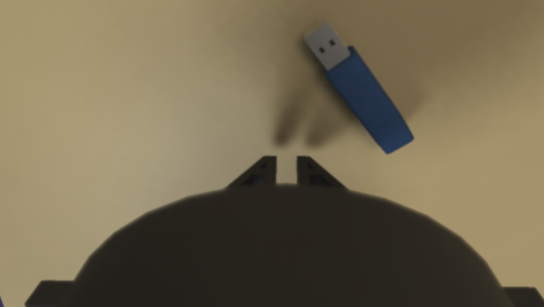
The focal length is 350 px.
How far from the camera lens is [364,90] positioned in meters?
0.10

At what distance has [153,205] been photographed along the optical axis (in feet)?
0.49

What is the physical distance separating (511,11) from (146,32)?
110mm

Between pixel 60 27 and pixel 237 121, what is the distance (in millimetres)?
63

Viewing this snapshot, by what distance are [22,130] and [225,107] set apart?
0.258 feet

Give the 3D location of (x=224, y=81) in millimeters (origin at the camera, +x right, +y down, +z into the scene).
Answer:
(-16, -24, 117)

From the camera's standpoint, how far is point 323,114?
0.12m

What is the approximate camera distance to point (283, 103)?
0.394 ft

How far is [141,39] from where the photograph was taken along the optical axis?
0.11 metres

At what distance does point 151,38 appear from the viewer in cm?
11.2

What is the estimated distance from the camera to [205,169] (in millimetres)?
138

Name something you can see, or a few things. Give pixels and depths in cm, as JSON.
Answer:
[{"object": "plug", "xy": [359, 88], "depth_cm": 10.2}]

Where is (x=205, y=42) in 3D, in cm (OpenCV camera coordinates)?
(-2.1, -3.5, 11.1)

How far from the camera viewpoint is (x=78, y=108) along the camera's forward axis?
0.419 feet
